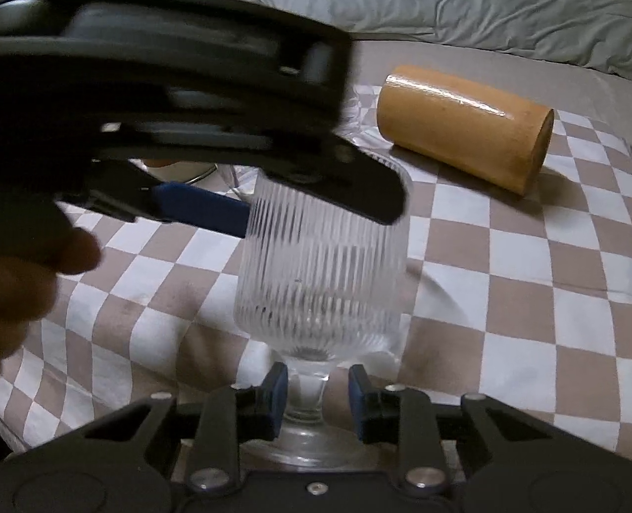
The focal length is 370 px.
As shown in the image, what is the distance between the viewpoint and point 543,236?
0.677 ft

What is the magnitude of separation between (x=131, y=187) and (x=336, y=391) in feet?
0.397

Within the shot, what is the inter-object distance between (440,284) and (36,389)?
329 millimetres

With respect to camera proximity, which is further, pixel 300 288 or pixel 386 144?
pixel 386 144

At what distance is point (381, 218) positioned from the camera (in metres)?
0.107

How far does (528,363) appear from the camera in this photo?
0.154 m

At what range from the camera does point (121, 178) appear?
0.430 feet

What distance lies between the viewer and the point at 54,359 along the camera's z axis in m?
0.238

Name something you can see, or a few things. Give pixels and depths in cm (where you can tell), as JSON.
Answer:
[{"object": "orange cup", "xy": [461, 126], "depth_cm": 22.2}, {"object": "glass", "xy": [320, 284]}]

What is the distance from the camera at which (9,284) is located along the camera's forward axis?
70 mm

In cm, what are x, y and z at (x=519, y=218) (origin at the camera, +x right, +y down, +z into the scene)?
(13.7, -2.8, 22.0)

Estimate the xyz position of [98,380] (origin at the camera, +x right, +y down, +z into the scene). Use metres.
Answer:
(-0.153, 0.084, 0.215)

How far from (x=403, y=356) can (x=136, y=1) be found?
0.564ft

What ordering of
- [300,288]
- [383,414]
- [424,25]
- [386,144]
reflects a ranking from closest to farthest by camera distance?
[383,414]
[300,288]
[386,144]
[424,25]

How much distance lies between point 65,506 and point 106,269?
247 millimetres

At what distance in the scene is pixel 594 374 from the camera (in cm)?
14.0

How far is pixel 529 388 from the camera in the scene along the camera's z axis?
5.74 inches

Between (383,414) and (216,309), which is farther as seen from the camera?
(216,309)
